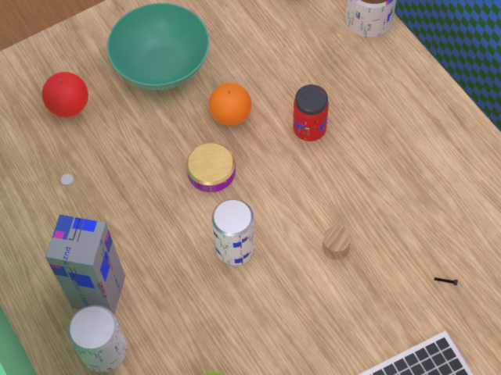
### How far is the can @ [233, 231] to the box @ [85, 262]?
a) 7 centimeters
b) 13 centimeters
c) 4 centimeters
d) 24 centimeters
d)

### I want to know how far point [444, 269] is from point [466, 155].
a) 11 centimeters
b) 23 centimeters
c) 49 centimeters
b)

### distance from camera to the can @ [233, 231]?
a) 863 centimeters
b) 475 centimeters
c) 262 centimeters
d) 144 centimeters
d)

